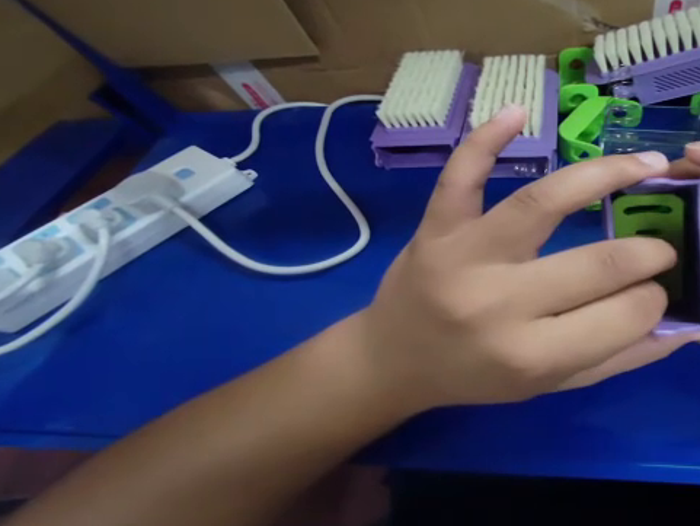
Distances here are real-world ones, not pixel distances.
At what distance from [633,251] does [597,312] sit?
1.12 inches

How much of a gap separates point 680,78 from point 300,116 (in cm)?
36.0

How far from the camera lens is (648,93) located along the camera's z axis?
0.29m

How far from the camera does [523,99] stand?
1.006ft

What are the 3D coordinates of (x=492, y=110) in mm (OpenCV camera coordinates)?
(97, -143, 307)

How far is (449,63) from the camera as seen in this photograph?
361mm

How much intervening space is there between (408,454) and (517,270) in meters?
0.14

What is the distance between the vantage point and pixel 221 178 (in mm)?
425

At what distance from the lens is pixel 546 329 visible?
0.397 ft

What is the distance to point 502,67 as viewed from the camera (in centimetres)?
33.2

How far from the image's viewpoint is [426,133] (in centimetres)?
34.7

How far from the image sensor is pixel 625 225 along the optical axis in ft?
0.51

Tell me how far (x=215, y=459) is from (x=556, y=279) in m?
0.17

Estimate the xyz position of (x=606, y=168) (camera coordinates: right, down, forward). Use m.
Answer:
(0.075, -0.038, 0.121)

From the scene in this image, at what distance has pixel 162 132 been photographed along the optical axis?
1.797 ft

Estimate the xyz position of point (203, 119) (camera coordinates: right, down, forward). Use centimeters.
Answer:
(-13.5, -19.1, 53.2)
